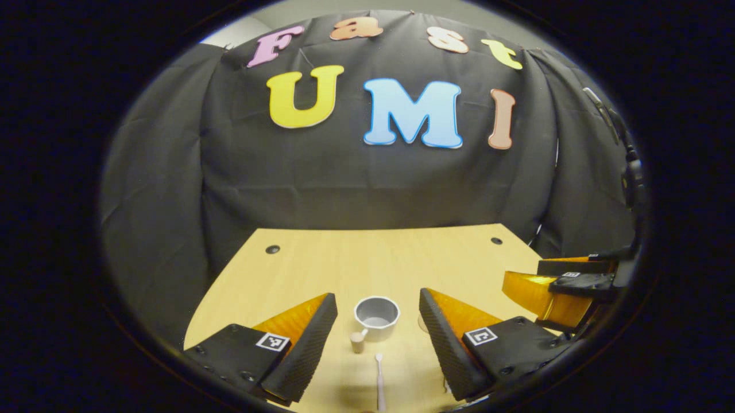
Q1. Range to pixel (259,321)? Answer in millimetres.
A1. 325 mm

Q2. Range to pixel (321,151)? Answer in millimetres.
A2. 614 mm

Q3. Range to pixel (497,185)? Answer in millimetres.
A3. 658 mm

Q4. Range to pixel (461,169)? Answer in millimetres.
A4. 634 mm

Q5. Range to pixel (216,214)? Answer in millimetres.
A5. 715 mm

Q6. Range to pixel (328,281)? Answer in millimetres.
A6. 494 mm

